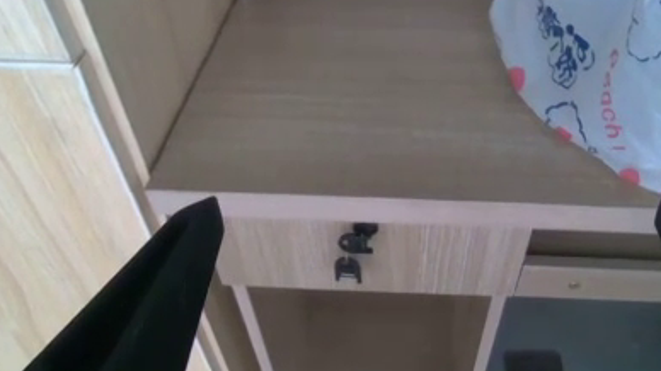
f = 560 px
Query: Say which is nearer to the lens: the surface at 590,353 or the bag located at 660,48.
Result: The bag located at 660,48
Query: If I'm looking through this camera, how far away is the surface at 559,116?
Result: 46.5 centimetres
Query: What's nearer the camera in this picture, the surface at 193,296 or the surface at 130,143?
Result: The surface at 193,296
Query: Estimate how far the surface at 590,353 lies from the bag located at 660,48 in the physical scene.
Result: 86.7 centimetres
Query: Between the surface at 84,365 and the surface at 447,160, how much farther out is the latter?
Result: 39.5 centimetres
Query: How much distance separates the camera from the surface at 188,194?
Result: 47.2 centimetres
